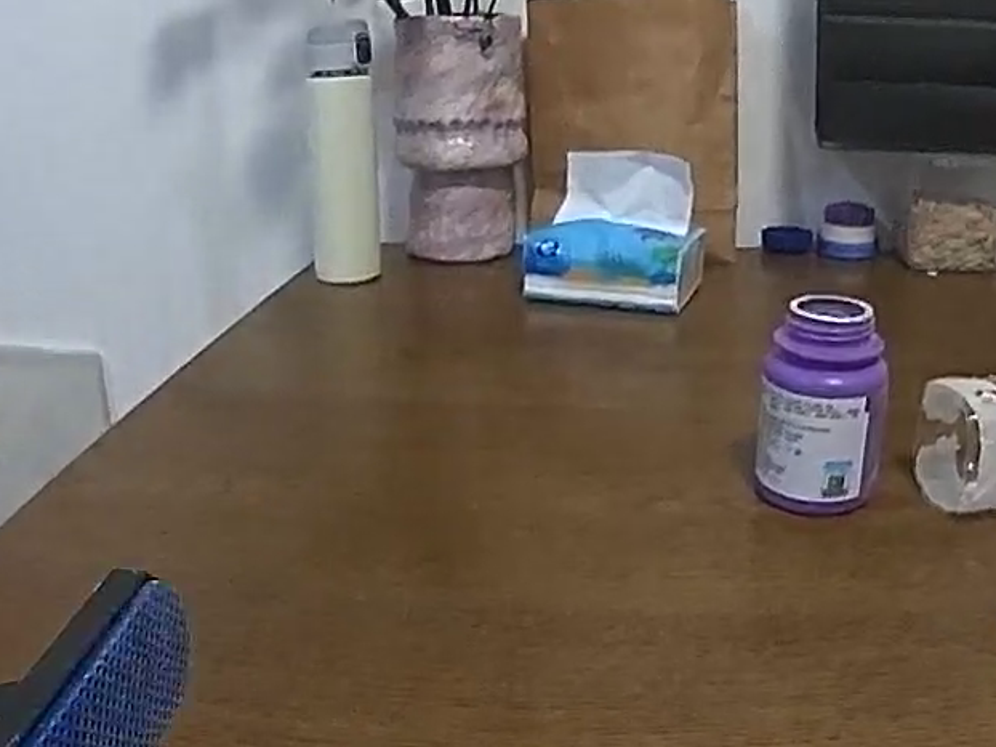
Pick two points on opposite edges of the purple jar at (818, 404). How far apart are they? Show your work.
True span ≈ 6.2 cm
Opposite edges: (759, 399), (885, 411)
Apparent span = √((885 − 759)² + (411 − 399)²) = 127 px
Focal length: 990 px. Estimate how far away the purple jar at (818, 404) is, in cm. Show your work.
Depth = focal length × true span / apparent span = 990 × 6.2 / 127 = 48.3 cm
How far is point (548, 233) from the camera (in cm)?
82.7
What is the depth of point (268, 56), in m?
1.032
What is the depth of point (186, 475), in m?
0.504
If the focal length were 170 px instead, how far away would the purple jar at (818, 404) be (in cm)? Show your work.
Depth = focal length × true span / apparent span = 170 × 6.2 / 127 = 8.3 cm
